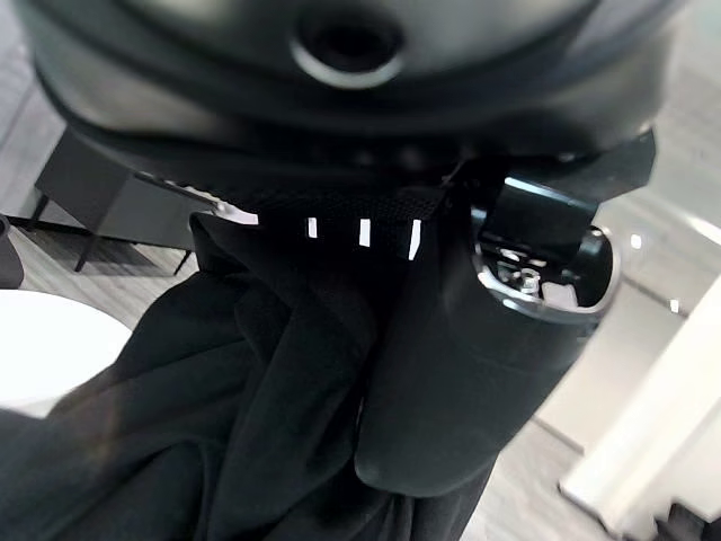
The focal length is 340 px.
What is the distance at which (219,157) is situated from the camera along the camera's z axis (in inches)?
2.59

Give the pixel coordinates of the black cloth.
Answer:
[224,427]

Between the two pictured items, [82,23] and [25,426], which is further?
[25,426]

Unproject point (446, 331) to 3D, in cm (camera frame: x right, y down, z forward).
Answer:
(1.5, 1.0, 7.1)

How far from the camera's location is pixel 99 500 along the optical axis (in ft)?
0.318

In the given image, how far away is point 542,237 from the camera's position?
0.222 ft

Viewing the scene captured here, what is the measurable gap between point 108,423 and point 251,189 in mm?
86

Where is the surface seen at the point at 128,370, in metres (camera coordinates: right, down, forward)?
(-0.082, 0.029, 0.112)

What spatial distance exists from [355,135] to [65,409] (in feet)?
0.412

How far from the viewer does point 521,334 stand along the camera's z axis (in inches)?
2.55

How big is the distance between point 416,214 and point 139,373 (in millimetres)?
101

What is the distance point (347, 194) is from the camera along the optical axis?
0.288 feet

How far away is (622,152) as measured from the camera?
0.064 meters

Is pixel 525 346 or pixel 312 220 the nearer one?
pixel 525 346

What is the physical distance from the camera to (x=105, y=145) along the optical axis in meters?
0.066

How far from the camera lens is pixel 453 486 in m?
0.087

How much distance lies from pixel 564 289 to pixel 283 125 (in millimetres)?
61

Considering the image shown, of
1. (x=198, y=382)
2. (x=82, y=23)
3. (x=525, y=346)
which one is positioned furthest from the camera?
(x=198, y=382)
